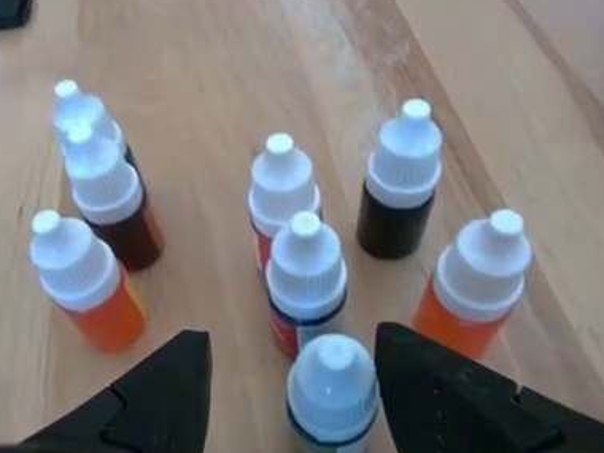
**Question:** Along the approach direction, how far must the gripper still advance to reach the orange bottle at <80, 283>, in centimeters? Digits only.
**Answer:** 1.1

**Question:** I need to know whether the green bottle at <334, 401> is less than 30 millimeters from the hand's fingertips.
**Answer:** yes

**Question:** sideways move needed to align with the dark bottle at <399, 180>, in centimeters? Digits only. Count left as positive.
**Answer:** -2.6

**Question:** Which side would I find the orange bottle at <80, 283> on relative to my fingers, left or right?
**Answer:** left

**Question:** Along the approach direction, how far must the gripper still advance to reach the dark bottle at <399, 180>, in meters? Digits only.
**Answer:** 0.026

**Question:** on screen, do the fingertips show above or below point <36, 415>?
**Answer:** above

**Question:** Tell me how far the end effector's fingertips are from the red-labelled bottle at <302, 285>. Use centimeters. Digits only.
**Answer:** 1.2

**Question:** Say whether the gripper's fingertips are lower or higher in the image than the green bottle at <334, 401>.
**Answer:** higher

